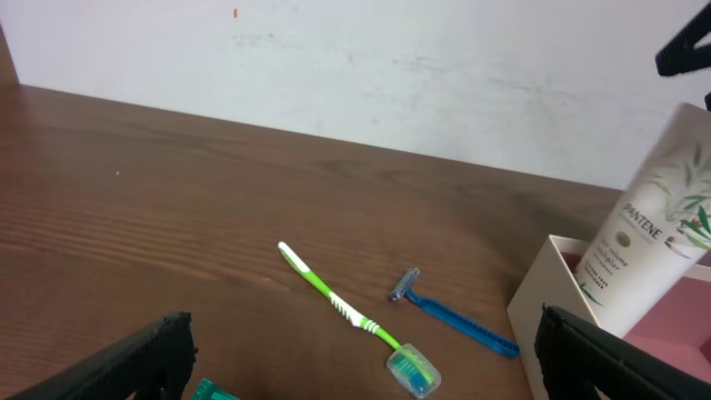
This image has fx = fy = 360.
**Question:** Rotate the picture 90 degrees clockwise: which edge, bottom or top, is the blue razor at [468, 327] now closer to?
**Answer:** bottom

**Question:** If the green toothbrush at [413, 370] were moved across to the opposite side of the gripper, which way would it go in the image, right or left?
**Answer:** left

